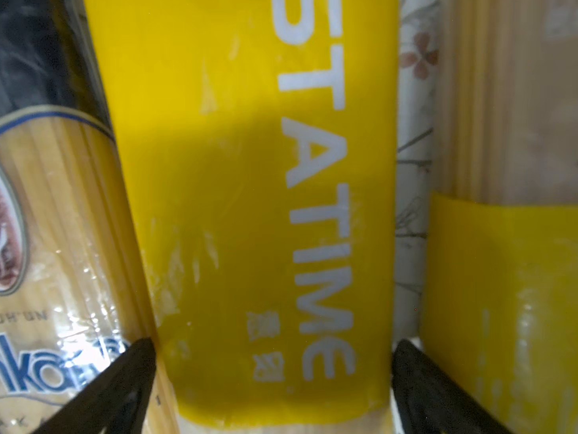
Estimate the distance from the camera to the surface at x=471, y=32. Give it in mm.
64
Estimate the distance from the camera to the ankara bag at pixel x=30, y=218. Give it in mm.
77
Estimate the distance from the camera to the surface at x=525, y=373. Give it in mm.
74
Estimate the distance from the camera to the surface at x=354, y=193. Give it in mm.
69
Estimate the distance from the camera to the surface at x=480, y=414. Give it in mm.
66
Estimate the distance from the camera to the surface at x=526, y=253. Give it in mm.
67
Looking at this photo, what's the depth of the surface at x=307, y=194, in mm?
68
